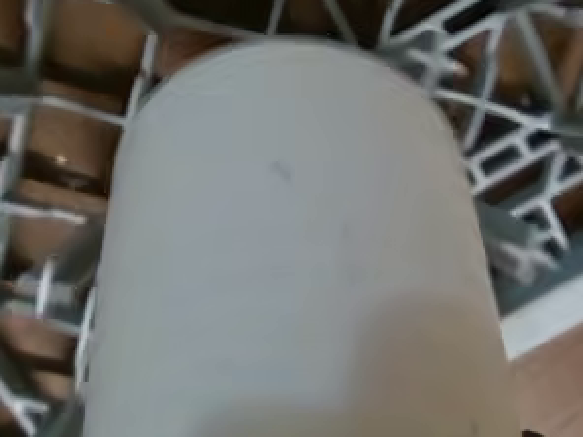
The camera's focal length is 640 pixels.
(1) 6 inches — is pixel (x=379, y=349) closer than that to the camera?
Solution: yes
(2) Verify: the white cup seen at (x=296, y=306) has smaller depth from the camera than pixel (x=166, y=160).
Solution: yes
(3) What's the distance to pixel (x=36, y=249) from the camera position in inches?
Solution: It's 9.3 inches away.
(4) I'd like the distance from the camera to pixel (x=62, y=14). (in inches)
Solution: Around 8.6 inches.
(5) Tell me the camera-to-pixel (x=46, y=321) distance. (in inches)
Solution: It's 9.6 inches away.
